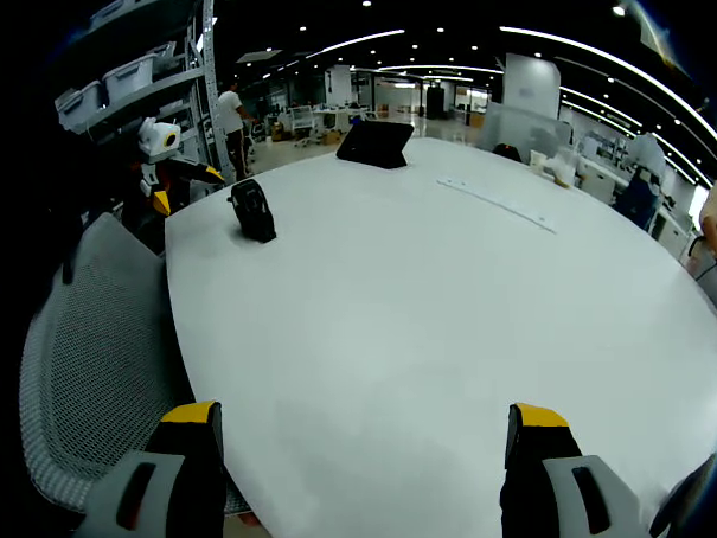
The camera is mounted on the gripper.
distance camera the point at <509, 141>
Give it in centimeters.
approximately 92.6 cm
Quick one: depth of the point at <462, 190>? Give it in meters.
approximately 0.480 m
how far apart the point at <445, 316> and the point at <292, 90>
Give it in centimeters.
approximately 647.6 cm
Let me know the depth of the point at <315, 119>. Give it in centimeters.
approximately 417.2 cm
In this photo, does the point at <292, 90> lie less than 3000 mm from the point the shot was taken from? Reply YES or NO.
NO
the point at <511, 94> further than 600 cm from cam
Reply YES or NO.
NO
